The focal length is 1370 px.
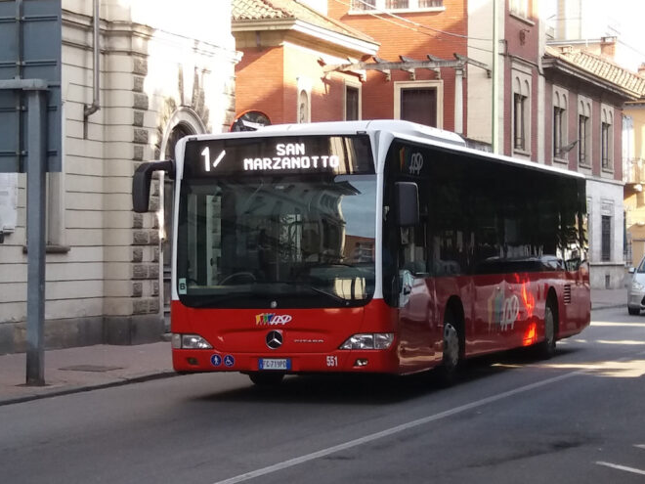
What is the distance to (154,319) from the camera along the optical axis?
23993 mm

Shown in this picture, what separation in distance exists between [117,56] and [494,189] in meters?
8.18

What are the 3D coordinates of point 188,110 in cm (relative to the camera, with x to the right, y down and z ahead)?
(-252, -246, 2564)

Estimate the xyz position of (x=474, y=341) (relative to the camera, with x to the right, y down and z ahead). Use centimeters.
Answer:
(188, 124, 1695)

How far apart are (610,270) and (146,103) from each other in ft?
119

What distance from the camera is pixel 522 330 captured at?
63.2ft

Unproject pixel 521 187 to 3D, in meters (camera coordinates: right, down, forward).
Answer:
(2.85, -0.78, 19.57)

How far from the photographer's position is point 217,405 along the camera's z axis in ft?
47.1

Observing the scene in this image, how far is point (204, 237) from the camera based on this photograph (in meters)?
14.6

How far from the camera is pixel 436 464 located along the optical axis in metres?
10.0

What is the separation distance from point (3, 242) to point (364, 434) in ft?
33.6

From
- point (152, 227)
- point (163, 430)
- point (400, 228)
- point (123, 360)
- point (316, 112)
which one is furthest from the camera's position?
point (316, 112)

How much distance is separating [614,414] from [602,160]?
45098 millimetres

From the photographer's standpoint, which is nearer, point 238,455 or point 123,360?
point 238,455

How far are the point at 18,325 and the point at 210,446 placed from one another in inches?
413

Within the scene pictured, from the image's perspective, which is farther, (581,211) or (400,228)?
(581,211)

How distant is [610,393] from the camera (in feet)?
50.7

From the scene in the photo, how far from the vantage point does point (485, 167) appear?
17767 millimetres

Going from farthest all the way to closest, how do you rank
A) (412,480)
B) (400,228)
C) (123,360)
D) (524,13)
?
1. (524,13)
2. (123,360)
3. (400,228)
4. (412,480)

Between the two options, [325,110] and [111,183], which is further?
[325,110]

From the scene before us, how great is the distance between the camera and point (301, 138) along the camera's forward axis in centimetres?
1448

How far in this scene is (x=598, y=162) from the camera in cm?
5631

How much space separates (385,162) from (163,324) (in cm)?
1101
